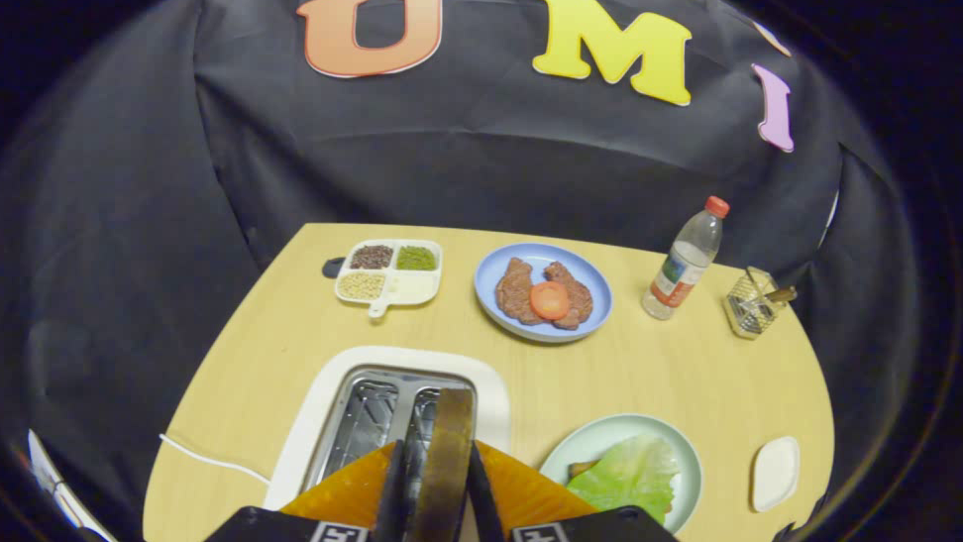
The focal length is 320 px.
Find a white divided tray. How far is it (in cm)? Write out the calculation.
Position in the image: (412, 286)
Edge pixels: (336, 278), (440, 278)
Apparent span = 440 - 336 = 104 px
Real span ≈ 15.9 cm
Distance = focal length * real span / apparent span = 320 * 15.9 / 104 = 48.9 cm
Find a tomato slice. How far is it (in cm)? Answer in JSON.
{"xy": [548, 296], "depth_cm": 43.0}
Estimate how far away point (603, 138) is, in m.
0.510
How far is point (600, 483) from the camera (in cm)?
22.8
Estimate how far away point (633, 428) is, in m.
0.279
